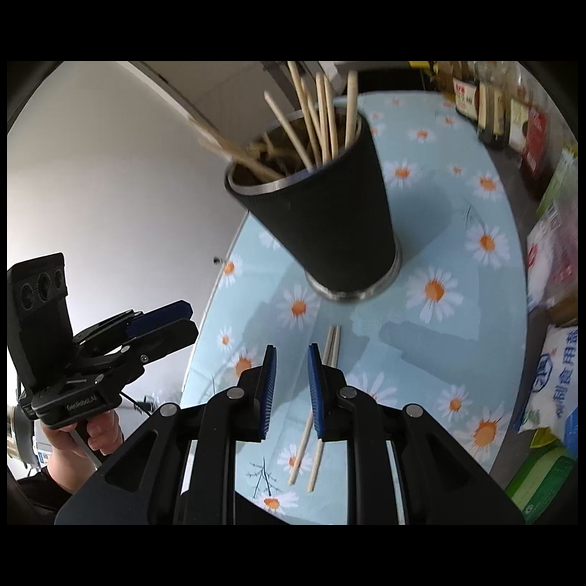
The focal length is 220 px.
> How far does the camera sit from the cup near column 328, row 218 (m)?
0.123
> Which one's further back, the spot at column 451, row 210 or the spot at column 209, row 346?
spot at column 209, row 346
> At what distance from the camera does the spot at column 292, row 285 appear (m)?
0.275
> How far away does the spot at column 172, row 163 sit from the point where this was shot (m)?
1.075
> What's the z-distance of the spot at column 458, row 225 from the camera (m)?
0.192
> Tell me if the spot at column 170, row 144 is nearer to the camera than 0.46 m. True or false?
False
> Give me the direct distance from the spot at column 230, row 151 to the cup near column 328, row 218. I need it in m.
0.093
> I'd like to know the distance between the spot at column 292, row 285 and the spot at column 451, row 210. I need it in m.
0.228
